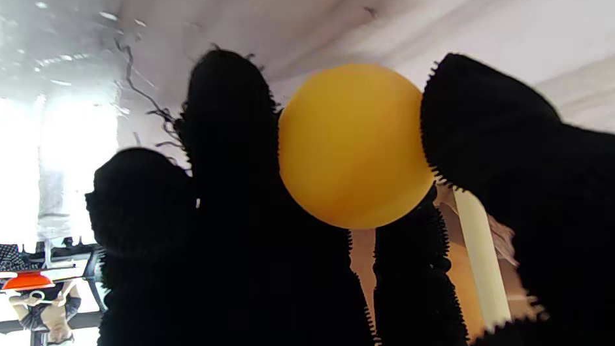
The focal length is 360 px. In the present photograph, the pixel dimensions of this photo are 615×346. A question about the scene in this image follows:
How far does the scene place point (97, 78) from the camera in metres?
0.123

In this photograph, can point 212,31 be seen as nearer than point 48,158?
Yes

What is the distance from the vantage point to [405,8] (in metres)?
0.101

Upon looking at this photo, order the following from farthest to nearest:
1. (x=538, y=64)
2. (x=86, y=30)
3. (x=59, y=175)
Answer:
(x=59, y=175)
(x=538, y=64)
(x=86, y=30)

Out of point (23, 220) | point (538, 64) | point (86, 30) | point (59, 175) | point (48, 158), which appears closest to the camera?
point (86, 30)

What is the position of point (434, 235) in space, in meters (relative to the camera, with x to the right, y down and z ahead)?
(0.044, 0.022, 0.121)

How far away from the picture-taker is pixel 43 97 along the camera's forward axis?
0.429 ft

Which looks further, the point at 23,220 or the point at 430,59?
the point at 23,220

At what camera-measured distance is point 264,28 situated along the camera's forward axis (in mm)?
104

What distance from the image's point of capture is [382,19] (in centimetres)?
10.6

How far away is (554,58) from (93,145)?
8.30 inches

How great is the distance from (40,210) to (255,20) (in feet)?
0.969

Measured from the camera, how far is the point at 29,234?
0.413m

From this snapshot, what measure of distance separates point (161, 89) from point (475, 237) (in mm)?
234

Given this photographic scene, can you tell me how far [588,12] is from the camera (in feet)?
0.361

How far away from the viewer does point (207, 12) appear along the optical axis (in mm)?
96

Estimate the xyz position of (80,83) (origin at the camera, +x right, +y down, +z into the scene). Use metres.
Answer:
(-0.076, -0.030, 0.124)

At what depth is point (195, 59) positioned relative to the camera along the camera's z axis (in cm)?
11.6

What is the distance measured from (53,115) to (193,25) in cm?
8.4

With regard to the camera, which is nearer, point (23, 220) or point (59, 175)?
point (59, 175)

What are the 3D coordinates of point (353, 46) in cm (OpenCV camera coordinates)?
(1.6, -4.2, 11.7)

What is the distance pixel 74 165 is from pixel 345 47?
0.554ft
